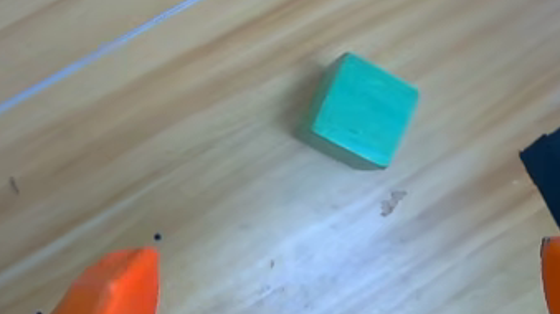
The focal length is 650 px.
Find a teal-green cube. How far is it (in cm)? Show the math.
Pixel: (362, 109)
Opposite edges: (318, 93), (402, 135)
Apparent span = sqrt((402 - 318)^2 + (135 - 93)^2) = 94 px
True span: about 4.3 cm
Depth = focal length * true span / apparent span = 650 * 4.3 / 94 = 29.7 cm
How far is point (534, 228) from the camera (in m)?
0.36
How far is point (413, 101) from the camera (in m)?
0.30
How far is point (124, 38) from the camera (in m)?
0.31
